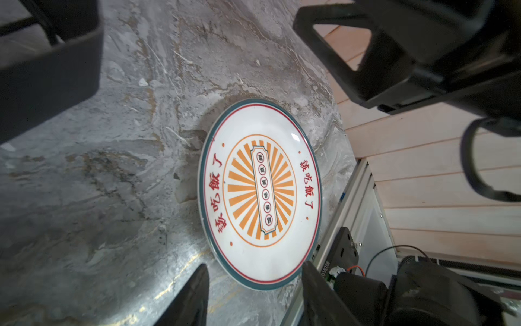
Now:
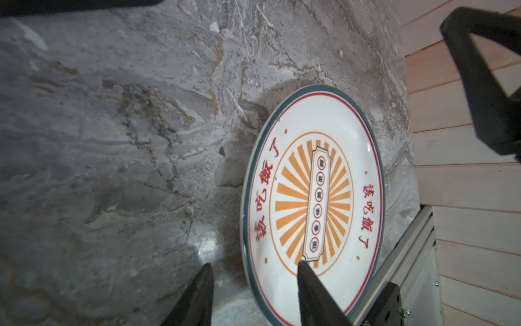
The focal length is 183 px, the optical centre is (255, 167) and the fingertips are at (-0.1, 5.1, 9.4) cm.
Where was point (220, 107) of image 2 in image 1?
[165, 143]
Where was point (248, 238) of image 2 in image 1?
[211, 233]
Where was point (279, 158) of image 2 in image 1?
[223, 166]
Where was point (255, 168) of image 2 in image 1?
[203, 181]
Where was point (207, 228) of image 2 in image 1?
[180, 235]
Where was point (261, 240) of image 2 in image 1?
[223, 230]
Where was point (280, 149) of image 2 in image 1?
[222, 159]
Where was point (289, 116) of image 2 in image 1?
[223, 133]
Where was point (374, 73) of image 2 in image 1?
[291, 68]
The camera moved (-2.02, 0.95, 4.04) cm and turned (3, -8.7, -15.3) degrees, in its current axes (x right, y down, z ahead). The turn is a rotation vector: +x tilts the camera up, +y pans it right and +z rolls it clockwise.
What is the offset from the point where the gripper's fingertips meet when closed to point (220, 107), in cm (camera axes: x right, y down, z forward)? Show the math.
Match in image 1: (165, 143)
Lens distortion: small
With the camera's turn undone = (165, 143) rotated by (-3, 8.7, 15.3) degrees = (205, 136)
Parallax in y = 136 - 107 = 29 px
Pixels from centre = 136 - 167 = -31 px
Depth = (focal length · move down - pixels from centre · move ahead) / parallax = (183 · 0.95 - (-31) · 4.04) / 29 = (173.85 - (-125.24)) / 29 = 299.09 / 29 = 10.3 cm
Right of the camera ≈ -2.0 cm
Down from the camera ≈ -3.2 cm
Offset = (right, down, depth) - fingertips = (-2.0, -3.2, 10.3) - (-0.1, 5.1, 9.4) = (-1.9, -8.3, 0.9) cm
Would the fingertips close on that exact spot? no
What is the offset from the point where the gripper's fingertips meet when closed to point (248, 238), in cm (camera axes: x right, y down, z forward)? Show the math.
Match in image 1: (211, 233)
Lens distortion: small, but non-square pixels can throw off triangulation
Depth ≈ 10.0 cm
Right of the camera ≈ -0.4 cm
Down from the camera ≈ 3.6 cm
Offset = (right, down, depth) - fingertips = (-0.4, 3.6, 10.0) - (-0.1, 5.1, 9.4) = (-0.3, -1.5, 0.6) cm
Would the fingertips close on that exact spot? maybe
